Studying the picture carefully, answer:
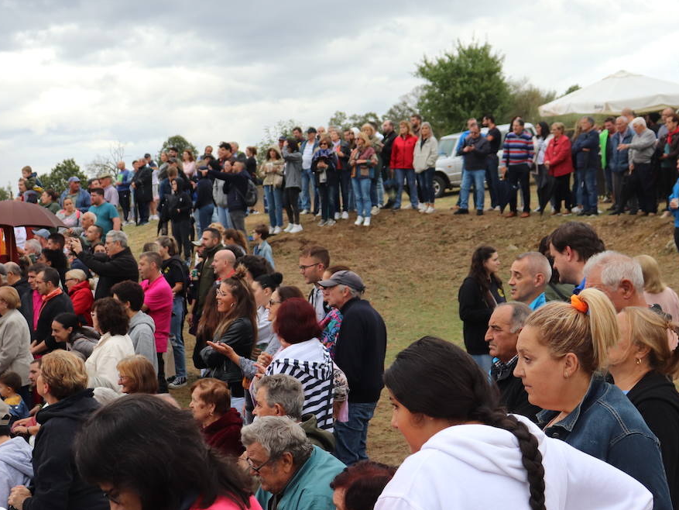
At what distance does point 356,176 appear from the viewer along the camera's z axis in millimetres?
19776

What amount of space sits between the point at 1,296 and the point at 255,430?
563 centimetres

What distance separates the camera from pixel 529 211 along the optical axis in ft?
62.9

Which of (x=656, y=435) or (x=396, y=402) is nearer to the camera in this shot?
(x=396, y=402)

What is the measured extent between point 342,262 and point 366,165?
236 centimetres

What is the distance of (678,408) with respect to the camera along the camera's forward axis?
3.42 m

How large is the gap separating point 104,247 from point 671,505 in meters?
10.2

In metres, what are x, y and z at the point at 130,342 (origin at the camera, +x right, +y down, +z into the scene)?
(-1.85, 0.77, 7.58)

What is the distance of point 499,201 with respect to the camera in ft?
64.2

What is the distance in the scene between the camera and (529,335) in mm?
2947

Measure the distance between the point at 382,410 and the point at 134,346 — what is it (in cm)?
399

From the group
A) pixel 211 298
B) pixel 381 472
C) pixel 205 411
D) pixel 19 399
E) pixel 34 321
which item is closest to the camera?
pixel 381 472

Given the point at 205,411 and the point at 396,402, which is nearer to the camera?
the point at 396,402

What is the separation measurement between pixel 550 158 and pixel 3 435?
14.6 metres

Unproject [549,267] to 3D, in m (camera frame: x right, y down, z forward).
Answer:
(1.47, 0.09, 6.07)

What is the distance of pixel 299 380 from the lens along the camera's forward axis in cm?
528

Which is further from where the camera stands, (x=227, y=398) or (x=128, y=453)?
(x=227, y=398)

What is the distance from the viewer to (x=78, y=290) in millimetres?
10300

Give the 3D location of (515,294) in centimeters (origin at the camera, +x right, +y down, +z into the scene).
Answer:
(124, 28, 613)

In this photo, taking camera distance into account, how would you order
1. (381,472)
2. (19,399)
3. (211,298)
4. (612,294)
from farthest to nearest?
(211,298)
(19,399)
(612,294)
(381,472)

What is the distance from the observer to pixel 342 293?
268 inches

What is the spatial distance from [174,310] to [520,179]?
1002cm

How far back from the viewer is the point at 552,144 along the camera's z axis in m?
17.9
